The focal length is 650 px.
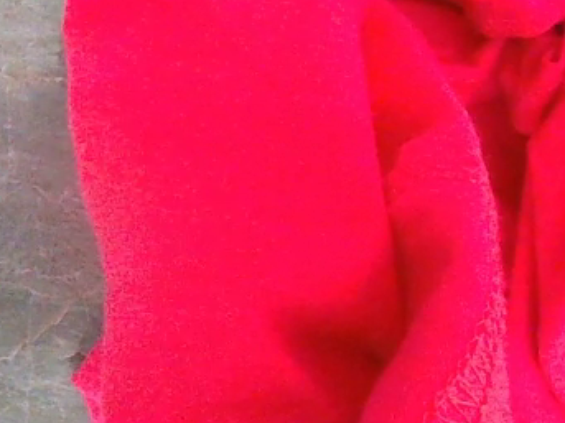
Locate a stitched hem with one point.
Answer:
[458,400]

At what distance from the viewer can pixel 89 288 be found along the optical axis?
0.607 ft

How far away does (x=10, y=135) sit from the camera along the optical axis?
175 mm

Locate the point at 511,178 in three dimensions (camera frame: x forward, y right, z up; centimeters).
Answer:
(19.7, 7.1, 1.0)

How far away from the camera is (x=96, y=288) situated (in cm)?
18.6

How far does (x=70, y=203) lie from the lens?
0.593 ft

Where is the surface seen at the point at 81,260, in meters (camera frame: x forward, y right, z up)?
(0.183, -0.055, -0.014)

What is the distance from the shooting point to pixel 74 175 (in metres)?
0.180

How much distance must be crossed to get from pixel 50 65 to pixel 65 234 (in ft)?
0.146

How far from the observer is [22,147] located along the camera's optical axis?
0.176m

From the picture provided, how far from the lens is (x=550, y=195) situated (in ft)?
0.595

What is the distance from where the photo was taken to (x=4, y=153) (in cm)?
17.5
